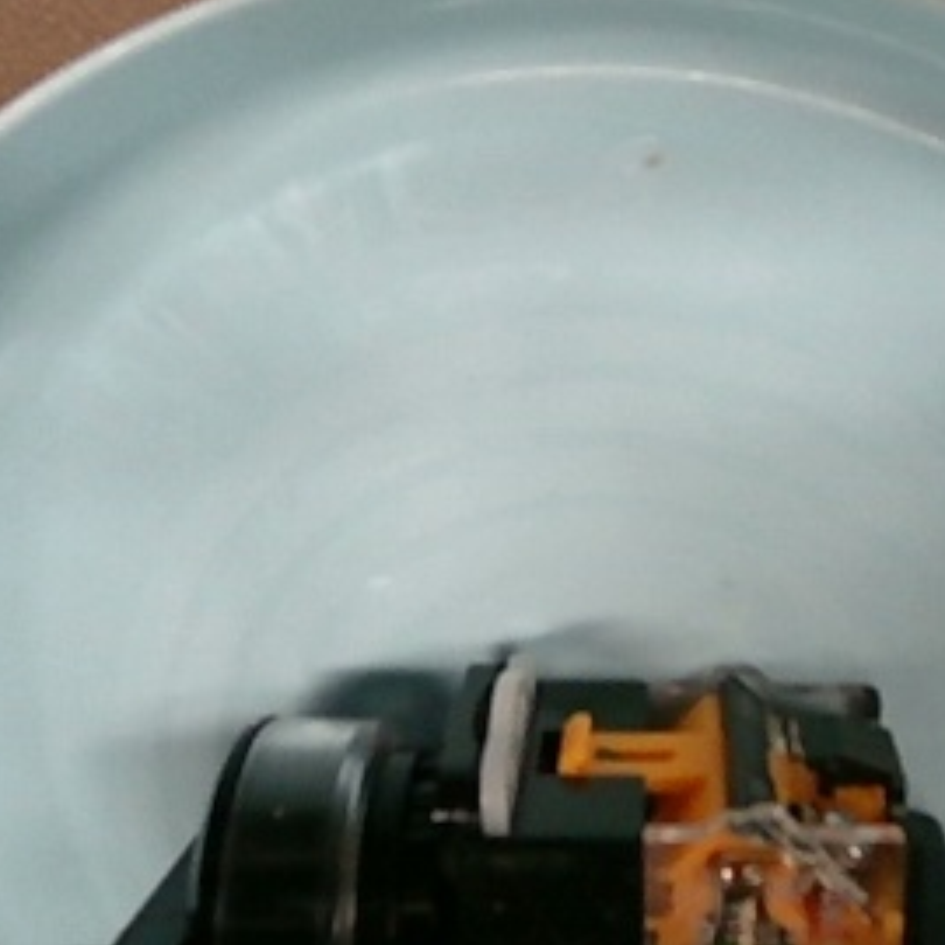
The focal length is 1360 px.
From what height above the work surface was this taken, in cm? 13.7 cm
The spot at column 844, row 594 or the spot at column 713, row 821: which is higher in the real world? the spot at column 713, row 821
